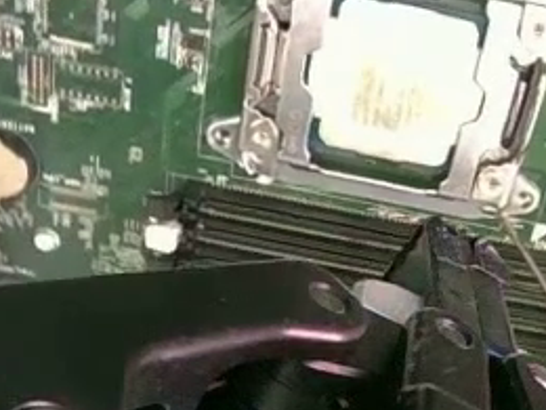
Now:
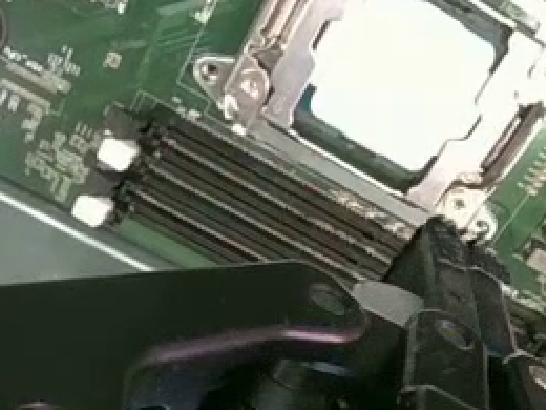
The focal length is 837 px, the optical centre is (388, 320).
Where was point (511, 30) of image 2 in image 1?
[486, 0]
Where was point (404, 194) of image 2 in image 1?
[437, 190]
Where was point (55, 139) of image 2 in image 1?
[111, 241]
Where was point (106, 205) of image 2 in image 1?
hidden
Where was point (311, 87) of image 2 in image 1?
[316, 119]
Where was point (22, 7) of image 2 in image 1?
[45, 134]
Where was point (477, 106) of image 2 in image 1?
[478, 83]
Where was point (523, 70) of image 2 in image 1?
[511, 34]
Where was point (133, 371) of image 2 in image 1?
on the gripper
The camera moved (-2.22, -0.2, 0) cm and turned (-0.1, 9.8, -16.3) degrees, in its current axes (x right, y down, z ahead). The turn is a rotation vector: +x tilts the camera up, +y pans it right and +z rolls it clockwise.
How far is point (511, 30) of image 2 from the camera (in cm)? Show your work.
In image 1: (486, 0)
Lens distortion: small
With the camera's turn undone = (486, 0) rotated by (0.1, -9.8, 16.3) degrees = (429, 23)
Shift in x = 429 - 511 = -82 px
Pixels from centre = 429 - 388 = 41 px
Depth = (focal length * move right - pixels from centre * move ahead) / shift = (837 * (-2.22) - 41 * 0) / (-82) = (-1858.14 - 0) / (-82) = -1858.14 / (-82) = 22.7 cm
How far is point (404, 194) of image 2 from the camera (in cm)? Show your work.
In image 1: (437, 190)
Lens distortion: small
With the camera's turn undone = (437, 190) rotated by (0.1, -9.8, 16.3) degrees = (330, 187)
Shift in x = 330 - 404 = -74 px
Pixels from centre = 330 - 388 = -58 px
Depth = (focal length * move right - pixels from centre * move ahead) / shift = (837 * (-2.22) - (-58) * 0) / (-74) = (-1858.14 - 0) / (-74) = -1858.14 / (-74) = 25.1 cm
